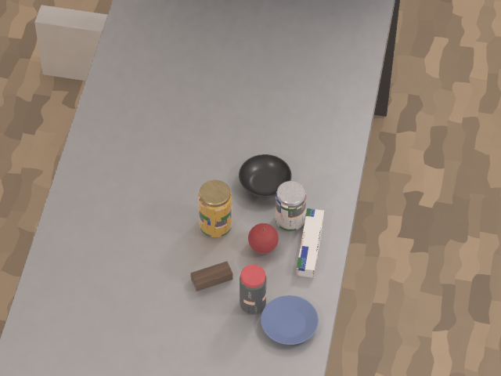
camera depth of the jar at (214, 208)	4.11 m.
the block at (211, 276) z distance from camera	4.11 m.
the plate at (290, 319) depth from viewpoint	4.06 m.
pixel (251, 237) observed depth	4.15 m.
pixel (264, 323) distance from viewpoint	4.04 m.
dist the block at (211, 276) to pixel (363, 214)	1.12 m.
